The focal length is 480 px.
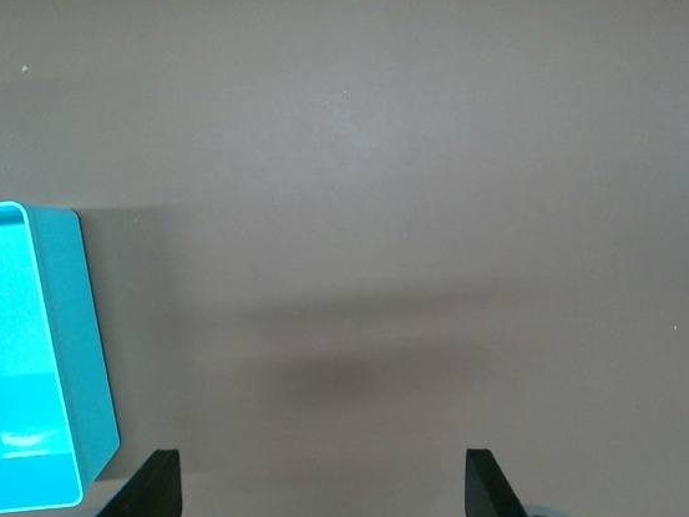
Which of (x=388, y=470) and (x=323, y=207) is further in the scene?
(x=388, y=470)

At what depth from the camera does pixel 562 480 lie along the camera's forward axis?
0.591 metres

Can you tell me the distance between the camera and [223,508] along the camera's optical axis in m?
0.611

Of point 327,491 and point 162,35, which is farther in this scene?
point 327,491

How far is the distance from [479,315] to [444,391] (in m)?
0.103

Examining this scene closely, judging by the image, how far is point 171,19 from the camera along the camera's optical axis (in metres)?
0.536

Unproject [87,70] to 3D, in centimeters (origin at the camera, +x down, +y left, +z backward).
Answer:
(-20.9, 28.5, -54.6)

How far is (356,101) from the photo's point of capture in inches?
21.29

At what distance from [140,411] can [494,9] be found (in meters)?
0.624

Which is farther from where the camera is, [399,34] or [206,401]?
[206,401]

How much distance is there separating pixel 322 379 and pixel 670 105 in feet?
1.658

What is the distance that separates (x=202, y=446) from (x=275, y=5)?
0.525 m

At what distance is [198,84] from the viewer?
544mm

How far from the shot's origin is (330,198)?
21.87 inches

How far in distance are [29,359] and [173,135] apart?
1.083 ft

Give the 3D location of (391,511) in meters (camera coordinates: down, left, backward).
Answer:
(0.324, -0.061, -0.604)

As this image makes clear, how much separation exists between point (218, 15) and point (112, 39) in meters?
0.120

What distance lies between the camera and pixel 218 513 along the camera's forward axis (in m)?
0.612

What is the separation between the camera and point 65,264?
527mm

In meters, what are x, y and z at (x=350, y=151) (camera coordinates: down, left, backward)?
(-0.120, -0.007, -0.548)

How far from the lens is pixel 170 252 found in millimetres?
570
